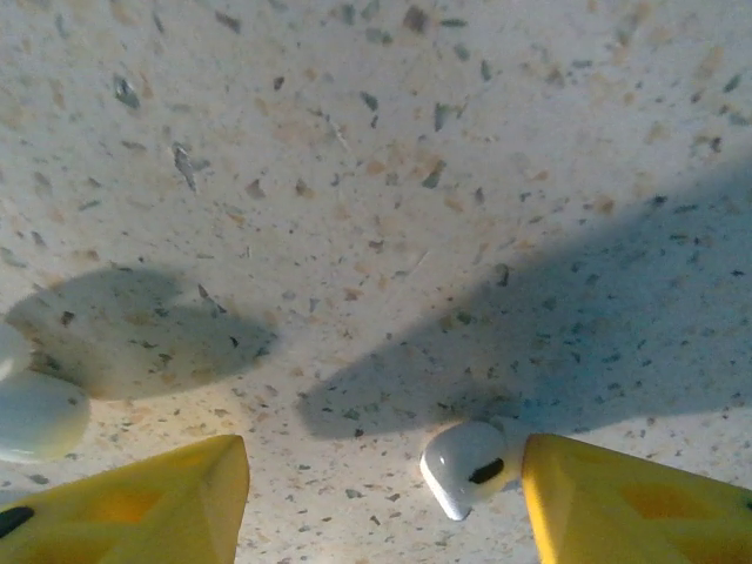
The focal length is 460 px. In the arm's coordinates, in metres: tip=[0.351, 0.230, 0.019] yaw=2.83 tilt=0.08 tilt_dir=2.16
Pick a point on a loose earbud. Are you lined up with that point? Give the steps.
Loose earbud: at (467, 468)
Where the gripper would land: (382, 432)
Error right in the image ≈ 0.016 m
Error up in the image ≈ 0.000 m
Image right, in the arm's axes = (cos(yaw), sin(yaw)) = (cos(2.83), sin(2.83)) = (-0.952, 0.307)
Image up, in the arm's axes = (-sin(yaw), cos(yaw)) = (-0.307, -0.952)
Move = error right × image right + error up × image up = 0.016 × (-0.952, 0.307) + 0.000 × (-0.307, -0.952) = (-0.015, 0.005) m
Target = tip + move = (0.351, 0.230) + (-0.015, 0.005) = (0.336, 0.235) m
Length of the move = √((-0.015)² + 0.005²) = 0.016 m
Lined up (within 0.02 m)? 0.016 < 0.02, so yes
